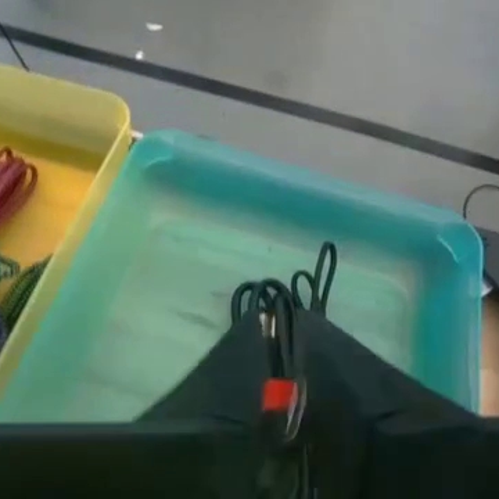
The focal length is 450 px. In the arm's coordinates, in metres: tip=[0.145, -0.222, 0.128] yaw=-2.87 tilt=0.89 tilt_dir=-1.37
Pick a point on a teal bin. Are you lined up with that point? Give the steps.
Teal bin: pixel (219, 216)
Going straight down, the gripper lands at: (233, 427)
Gap right in the picture ≈ -0.011 m
Gap up in the picture ≈ 0.125 m
Picture right, in the arm's axes = (cos(yaw), sin(yaw)) = (cos(-2.87), sin(-2.87)) = (-0.963, -0.268)
Picture up, in the arm's axes = (-sin(yaw), cos(yaw)) = (0.268, -0.963)
Move = gap right × picture right + gap up × picture up = -0.011 × (-0.963, -0.268) + 0.125 × (0.268, -0.963) = (0.044, -0.117) m
Goal = tip + move = (0.145, -0.222) + (0.044, -0.117) = (0.189, -0.339) m
Distance to move = √(0.044² + (-0.117)²) = 0.125 m
Lined up (within 0.02 m)? 0.125 ≥ 0.02, so no
